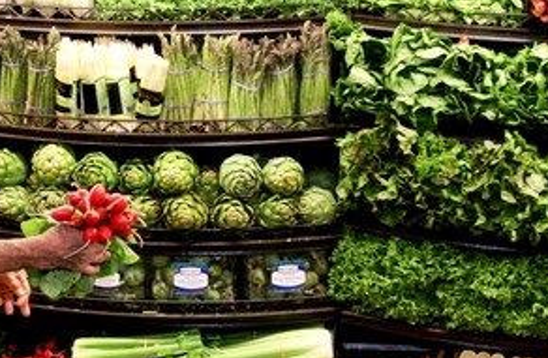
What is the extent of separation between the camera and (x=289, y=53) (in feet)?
13.6

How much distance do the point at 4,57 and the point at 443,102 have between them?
1706 mm

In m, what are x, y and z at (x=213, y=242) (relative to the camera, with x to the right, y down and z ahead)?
(-0.23, 0.24, 4.13)

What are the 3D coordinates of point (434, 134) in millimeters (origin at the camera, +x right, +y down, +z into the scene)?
(574, -162, 3950)

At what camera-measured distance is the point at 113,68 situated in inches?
163

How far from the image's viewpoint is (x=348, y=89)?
3.98m

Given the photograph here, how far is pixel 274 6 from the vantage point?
4.19m

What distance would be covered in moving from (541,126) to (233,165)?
1.12 metres

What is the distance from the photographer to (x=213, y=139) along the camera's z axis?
413 cm

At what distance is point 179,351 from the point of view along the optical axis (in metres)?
4.21

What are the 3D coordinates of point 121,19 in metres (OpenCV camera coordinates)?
(-0.59, -0.62, 4.19)

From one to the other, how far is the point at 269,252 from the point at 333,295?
292 mm

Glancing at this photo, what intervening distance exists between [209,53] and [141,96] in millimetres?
316

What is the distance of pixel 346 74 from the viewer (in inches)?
162

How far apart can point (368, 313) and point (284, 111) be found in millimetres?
844

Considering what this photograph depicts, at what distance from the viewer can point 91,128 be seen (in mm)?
4178

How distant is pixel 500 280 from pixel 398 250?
38 centimetres

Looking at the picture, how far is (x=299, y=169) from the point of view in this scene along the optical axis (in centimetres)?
416
